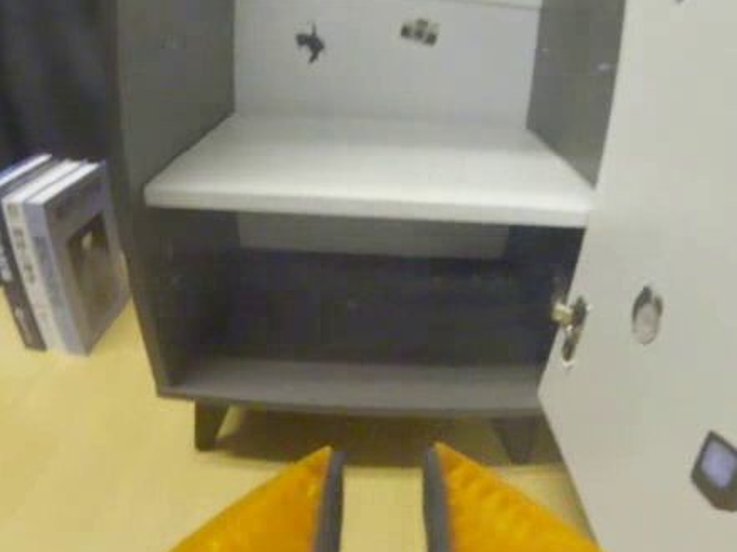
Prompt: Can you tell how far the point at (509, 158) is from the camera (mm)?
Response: Around 477 millimeters.

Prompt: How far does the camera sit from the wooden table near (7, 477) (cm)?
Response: Its depth is about 45 centimeters.

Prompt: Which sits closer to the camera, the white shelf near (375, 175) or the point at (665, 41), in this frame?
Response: Looks like the point at (665, 41).

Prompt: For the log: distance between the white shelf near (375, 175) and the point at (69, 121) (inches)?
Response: Straight line: 25 inches.

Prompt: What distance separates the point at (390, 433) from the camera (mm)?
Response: It's roughly 549 millimeters from the lens.

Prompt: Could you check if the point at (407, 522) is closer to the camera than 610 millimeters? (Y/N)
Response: Y

